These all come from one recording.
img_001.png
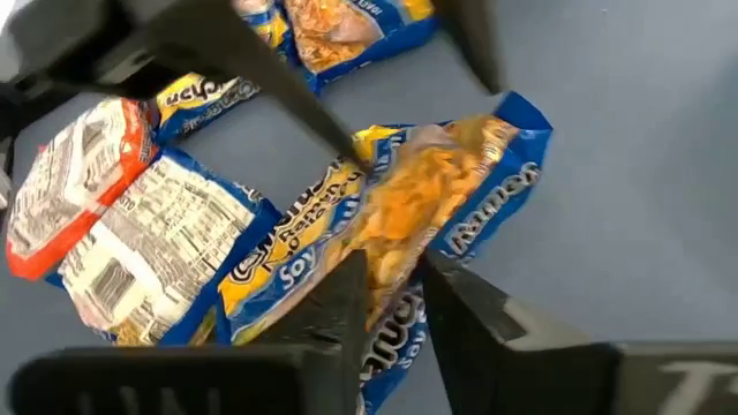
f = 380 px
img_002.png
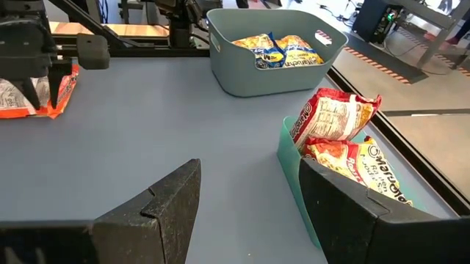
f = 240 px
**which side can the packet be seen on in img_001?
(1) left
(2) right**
(1) left

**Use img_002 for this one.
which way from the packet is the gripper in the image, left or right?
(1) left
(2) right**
(1) left

